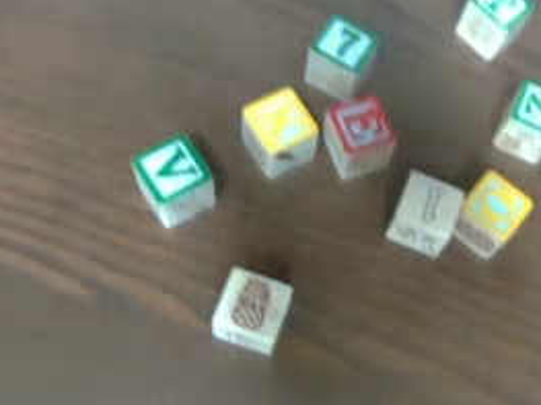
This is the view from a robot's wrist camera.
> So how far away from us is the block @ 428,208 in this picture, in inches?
13.4 inches
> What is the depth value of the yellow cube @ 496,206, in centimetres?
34.8 centimetres
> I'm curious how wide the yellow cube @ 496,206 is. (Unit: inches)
1.2 inches
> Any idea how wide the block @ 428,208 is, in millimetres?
30 millimetres
